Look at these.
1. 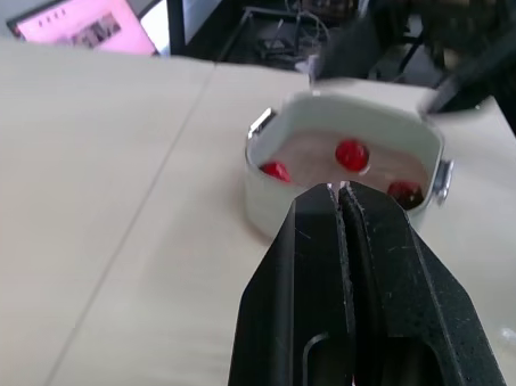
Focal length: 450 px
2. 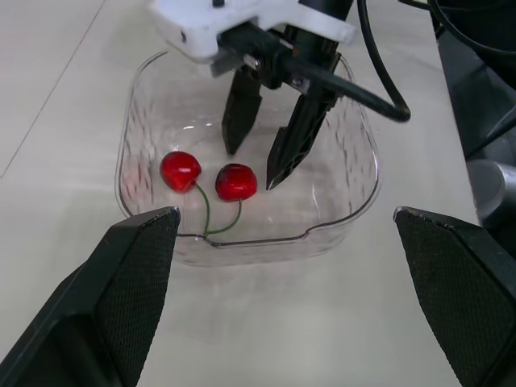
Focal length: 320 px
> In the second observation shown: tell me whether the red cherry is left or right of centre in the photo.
left
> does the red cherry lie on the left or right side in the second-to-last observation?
right
